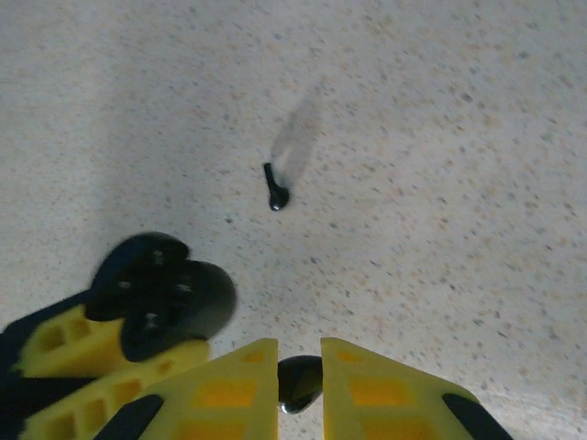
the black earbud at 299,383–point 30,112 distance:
44.2 cm
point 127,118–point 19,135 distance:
19.3 cm
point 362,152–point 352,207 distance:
3.2 cm
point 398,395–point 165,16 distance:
30.5 cm
